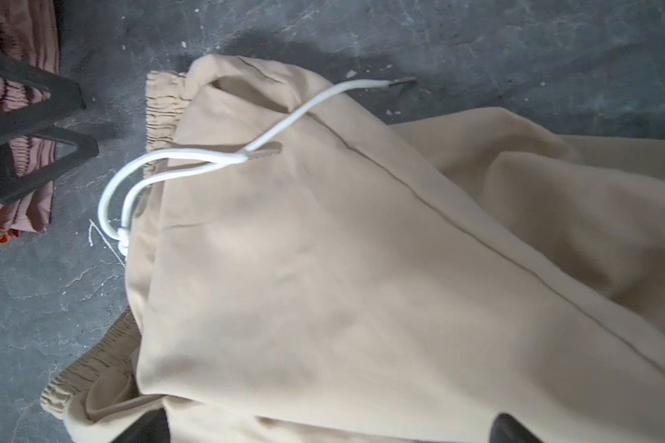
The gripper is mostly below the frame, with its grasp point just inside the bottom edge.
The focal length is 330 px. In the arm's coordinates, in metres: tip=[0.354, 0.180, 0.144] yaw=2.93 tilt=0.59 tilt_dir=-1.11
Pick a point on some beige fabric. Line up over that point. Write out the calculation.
Beige fabric: at (383, 284)
Where the gripper would land: (372, 363)
Error right in the image: about 0.004 m
Error up in the image: about 0.030 m
Image right, in the arm's axes = (cos(yaw), sin(yaw)) = (cos(2.93), sin(2.93)) = (-0.978, 0.210)
Image up, in the arm's axes = (-sin(yaw), cos(yaw)) = (-0.210, -0.978)
Move = error right * image right + error up * image up = 0.004 * (-0.978, 0.210) + 0.030 * (-0.210, -0.978) = (-0.010, -0.028) m
New position = tip + move = (0.354, 0.180) + (-0.010, -0.028) = (0.344, 0.152) m
Distance to move = sqrt((-0.010)^2 + (-0.028)^2) = 0.030 m
Lined up to begin with (within 0.02 m)? 0.030 >= 0.02, so no
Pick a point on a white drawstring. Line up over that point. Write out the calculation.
White drawstring: at (217, 160)
Where the gripper would land: (372, 363)
Error right in the image: about -0.095 m
Error up in the image: about 0.090 m
Image right, in the arm's axes = (cos(yaw), sin(yaw)) = (cos(2.93), sin(2.93)) = (-0.978, 0.210)
Image up, in the arm's axes = (-sin(yaw), cos(yaw)) = (-0.210, -0.978)
Move = error right * image right + error up * image up = -0.095 * (-0.978, 0.210) + 0.090 * (-0.210, -0.978) = (0.074, -0.108) m
New position = tip + move = (0.354, 0.180) + (0.074, -0.108) = (0.428, 0.072) m
Distance to move = sqrt(0.074^2 + (-0.108)^2) = 0.131 m
Lined up to begin with (within 0.02 m)? 0.131 >= 0.02, so no
